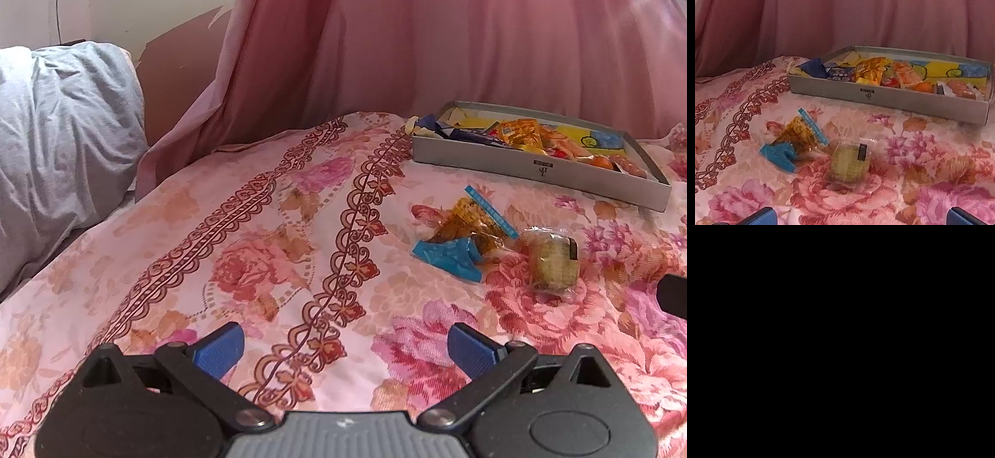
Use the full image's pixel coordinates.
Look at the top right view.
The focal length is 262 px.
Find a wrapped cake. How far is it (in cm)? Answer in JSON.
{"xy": [850, 162], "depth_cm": 32.8}
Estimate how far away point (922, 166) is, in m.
0.335
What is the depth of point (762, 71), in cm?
63.0
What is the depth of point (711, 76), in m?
0.687
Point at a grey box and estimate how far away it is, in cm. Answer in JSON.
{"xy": [929, 104], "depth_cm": 36.4}
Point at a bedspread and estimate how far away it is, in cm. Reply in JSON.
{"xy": [981, 185], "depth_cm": 31.2}
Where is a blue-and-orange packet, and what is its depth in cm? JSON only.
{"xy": [794, 143], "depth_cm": 36.4}
